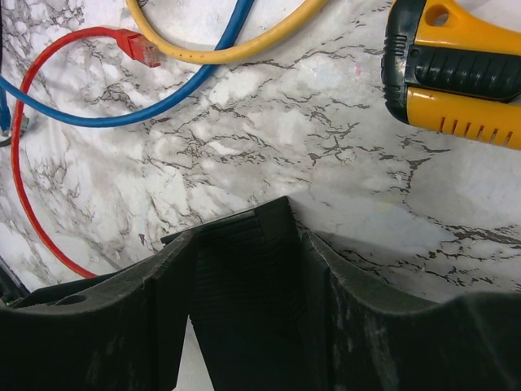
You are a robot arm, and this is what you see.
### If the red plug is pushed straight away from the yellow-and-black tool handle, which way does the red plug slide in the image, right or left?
left

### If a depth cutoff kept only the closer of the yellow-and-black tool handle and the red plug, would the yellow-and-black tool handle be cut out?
no

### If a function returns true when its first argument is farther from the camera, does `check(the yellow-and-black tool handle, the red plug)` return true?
no

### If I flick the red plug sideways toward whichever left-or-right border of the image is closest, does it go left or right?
left

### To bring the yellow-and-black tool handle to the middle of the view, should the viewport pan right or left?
right

